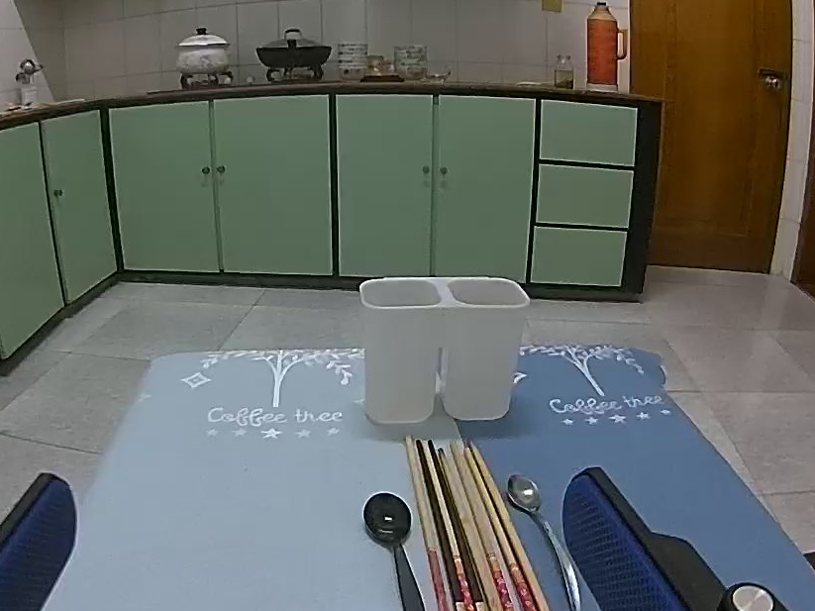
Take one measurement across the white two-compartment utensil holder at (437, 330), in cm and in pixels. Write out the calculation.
Actual size ≈ 14.4 cm
Edge pixels: (364, 352), (519, 345)
Size in the image = √((519 − 364)² + (352 − 345)²) = 155 px
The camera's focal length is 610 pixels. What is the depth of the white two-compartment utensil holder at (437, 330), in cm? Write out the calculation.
Distance from the camera = focal length × actual size / size in the image = 610 × 14.4 / 155 = 56.7 cm
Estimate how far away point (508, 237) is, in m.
2.142
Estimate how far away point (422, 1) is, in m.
2.371
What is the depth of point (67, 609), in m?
0.350
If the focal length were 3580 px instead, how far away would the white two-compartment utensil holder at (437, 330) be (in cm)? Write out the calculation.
Distance from the camera = focal length × actual size / size in the image = 3580 × 14.4 / 155 = 332.6 cm
